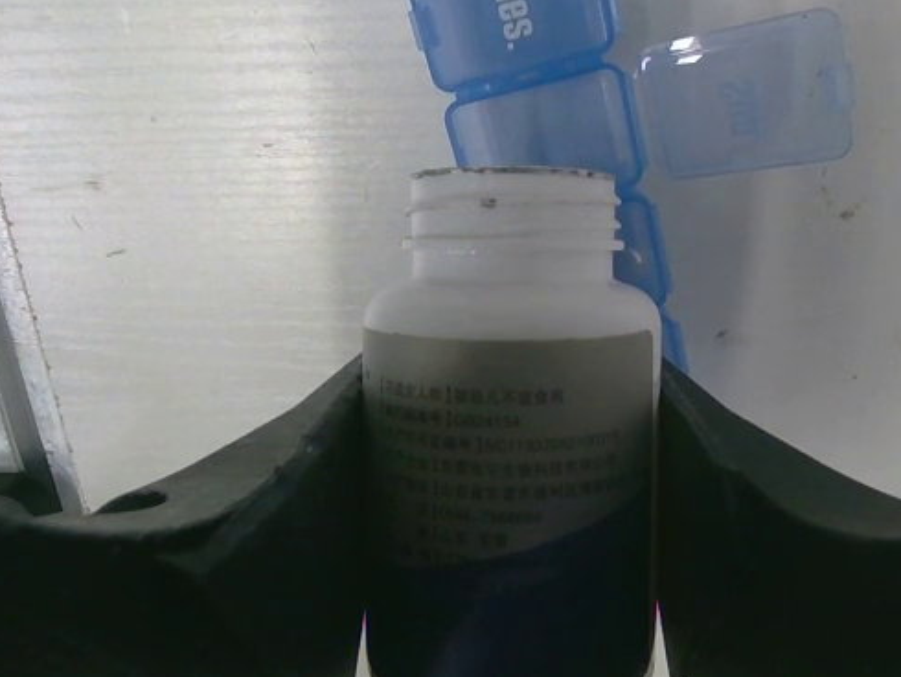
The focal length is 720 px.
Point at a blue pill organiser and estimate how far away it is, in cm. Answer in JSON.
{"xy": [515, 22], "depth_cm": 14.1}
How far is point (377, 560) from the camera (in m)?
0.11
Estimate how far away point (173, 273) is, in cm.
18.5
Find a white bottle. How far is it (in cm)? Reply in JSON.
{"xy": [512, 363], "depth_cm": 9.9}
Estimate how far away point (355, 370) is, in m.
0.13
